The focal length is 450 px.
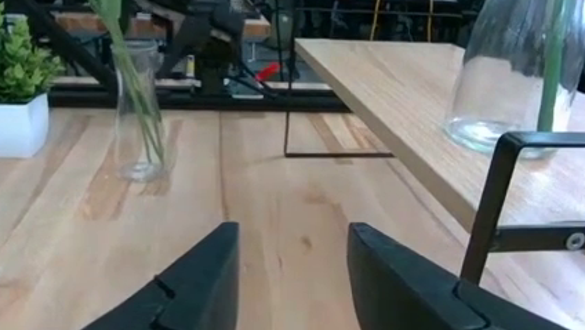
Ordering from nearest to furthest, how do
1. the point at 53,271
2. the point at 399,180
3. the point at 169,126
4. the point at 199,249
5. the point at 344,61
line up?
the point at 199,249
the point at 53,271
the point at 344,61
the point at 399,180
the point at 169,126

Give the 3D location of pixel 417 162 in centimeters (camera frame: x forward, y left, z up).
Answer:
(22.9, -6.2, 0.1)

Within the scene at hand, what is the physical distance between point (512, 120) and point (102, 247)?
31.9cm

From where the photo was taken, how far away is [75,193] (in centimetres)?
44.4

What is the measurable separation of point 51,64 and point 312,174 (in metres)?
0.33

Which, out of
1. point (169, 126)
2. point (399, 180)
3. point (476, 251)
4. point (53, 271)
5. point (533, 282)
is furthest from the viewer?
point (169, 126)

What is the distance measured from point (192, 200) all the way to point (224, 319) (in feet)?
1.25

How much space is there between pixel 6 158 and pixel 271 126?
34.9 centimetres

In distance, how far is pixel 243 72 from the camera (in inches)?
29.15

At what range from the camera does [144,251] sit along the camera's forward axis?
37.0cm

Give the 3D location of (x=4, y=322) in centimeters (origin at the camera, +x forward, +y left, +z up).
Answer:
(28.6, 19.4, -10.6)

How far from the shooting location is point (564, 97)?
0.23m

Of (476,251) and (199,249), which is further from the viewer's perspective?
(476,251)

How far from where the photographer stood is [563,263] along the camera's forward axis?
0.41 metres

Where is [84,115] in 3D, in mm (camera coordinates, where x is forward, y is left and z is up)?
(650, 312, 74)

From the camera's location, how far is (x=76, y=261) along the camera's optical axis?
35.0 cm

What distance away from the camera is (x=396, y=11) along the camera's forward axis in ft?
13.77

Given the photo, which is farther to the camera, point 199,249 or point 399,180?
point 399,180

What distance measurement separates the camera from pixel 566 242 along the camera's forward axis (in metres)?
0.17

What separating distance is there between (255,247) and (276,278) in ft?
0.14

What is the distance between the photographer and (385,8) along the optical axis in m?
4.20

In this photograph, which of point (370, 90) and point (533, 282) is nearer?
point (370, 90)

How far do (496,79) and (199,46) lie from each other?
0.36 metres
